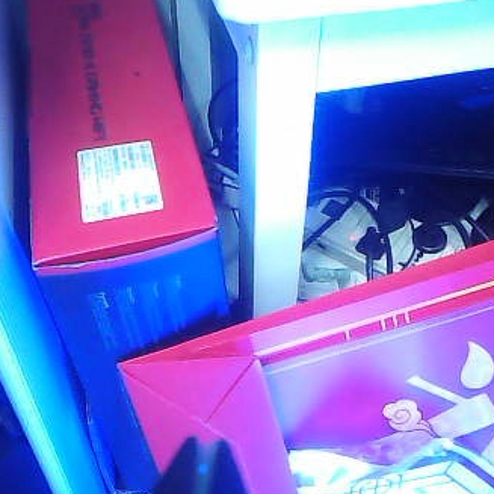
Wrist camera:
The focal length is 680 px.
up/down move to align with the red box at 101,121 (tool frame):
12.4 cm down
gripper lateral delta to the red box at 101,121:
11.6 cm to the left
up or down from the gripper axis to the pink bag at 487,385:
Down
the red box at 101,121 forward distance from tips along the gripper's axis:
38.1 cm
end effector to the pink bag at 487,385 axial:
29.8 cm
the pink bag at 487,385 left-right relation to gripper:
Right
